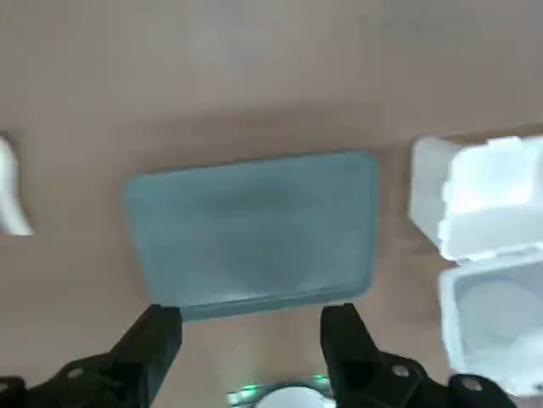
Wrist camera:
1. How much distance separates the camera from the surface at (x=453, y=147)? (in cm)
39.0 centimeters
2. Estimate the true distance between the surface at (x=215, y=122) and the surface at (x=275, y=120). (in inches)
3.1 inches
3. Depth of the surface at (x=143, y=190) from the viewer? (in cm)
44.5 centimeters
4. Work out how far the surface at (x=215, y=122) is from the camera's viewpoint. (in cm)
42.6 centimeters
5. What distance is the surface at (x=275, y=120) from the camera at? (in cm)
43.3 centimeters
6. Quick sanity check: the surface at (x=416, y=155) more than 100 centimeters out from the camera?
No
